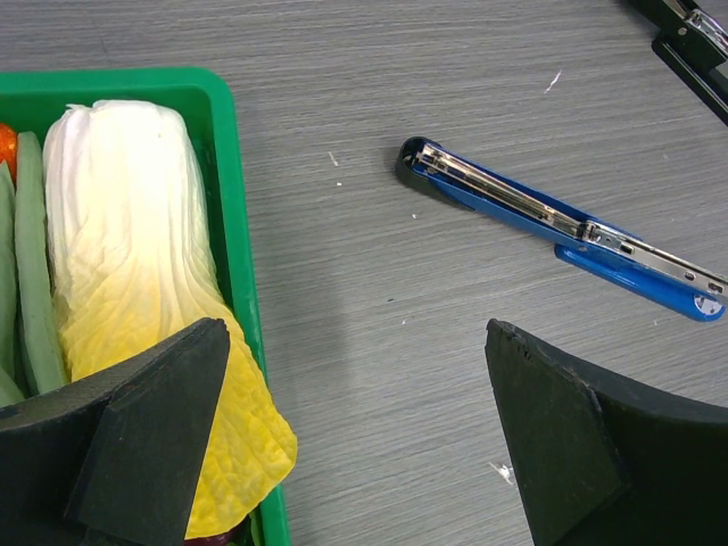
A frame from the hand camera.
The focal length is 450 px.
fingertips—the basket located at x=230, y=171 distance? Answer: 121 mm
am i left of the blue stapler located at x=557, y=217 Answer: yes
Left or right: which way must the jaws travel to line up with the black stapler located at x=696, y=47? Answer: right
Project the fingertip-to-black stapler located at x=696, y=47 vector onto the approach axis: how long is it? Answer: 278 mm
